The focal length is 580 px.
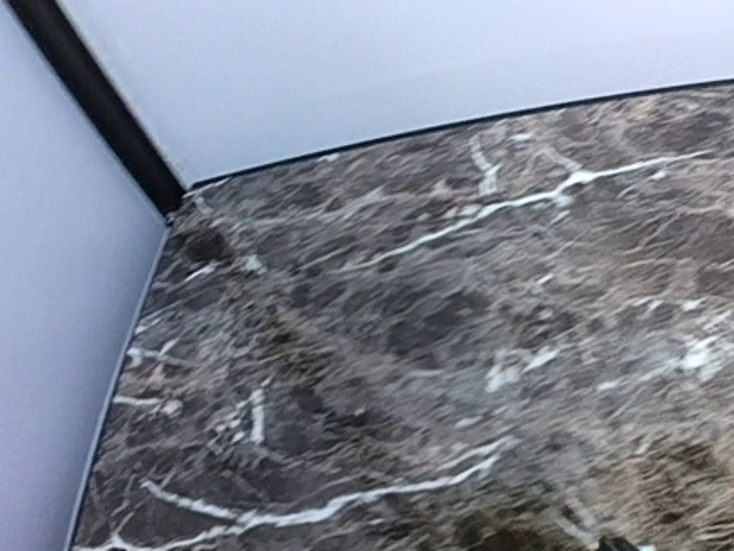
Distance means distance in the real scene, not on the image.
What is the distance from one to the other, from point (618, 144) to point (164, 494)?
1.322 feet

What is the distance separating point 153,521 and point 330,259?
0.725 ft

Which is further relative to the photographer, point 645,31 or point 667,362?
point 645,31

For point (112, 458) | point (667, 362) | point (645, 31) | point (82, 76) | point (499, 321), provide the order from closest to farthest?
point (667, 362) < point (499, 321) < point (112, 458) < point (645, 31) < point (82, 76)

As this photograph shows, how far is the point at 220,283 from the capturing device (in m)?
0.448

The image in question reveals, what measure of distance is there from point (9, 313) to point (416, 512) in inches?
12.47

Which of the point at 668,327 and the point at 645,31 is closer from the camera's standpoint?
the point at 668,327

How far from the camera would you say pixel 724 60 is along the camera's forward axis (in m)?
0.417

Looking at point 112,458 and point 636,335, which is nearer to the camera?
point 636,335

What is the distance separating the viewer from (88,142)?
19.41 inches

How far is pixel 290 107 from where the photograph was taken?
508 millimetres

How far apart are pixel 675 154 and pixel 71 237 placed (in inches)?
19.20

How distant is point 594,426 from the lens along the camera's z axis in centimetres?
28.1

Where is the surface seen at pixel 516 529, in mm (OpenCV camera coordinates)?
(74, 125, 261)

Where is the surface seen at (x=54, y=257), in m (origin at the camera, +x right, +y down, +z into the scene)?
(-0.256, -0.014, 0.429)

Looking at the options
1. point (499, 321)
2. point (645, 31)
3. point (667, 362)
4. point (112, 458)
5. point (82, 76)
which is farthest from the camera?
point (82, 76)

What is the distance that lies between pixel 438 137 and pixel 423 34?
8.7 cm

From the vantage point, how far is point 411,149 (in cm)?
47.6

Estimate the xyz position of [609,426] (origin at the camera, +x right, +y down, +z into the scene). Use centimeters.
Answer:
(12.7, 7.9, 27.8)

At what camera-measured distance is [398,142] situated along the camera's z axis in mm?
488

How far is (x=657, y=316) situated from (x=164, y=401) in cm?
32.7

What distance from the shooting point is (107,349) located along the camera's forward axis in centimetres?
46.6

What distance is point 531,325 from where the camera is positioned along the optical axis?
33.3 centimetres
